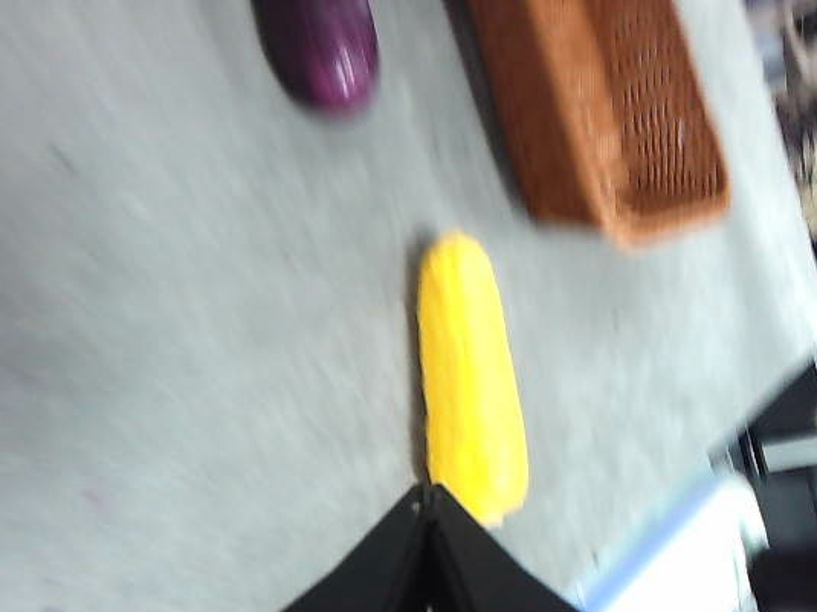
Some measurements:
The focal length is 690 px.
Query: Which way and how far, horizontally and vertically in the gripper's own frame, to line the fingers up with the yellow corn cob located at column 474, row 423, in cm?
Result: Right: 2.0cm; down: 5.3cm.
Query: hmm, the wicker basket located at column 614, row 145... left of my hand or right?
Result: Right.
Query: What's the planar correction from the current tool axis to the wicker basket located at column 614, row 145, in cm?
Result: Right: 13.2cm; up: 4.7cm.
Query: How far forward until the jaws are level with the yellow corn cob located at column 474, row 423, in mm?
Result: About 150mm.
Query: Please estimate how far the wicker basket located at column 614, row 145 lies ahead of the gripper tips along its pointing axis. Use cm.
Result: About 39.8cm.
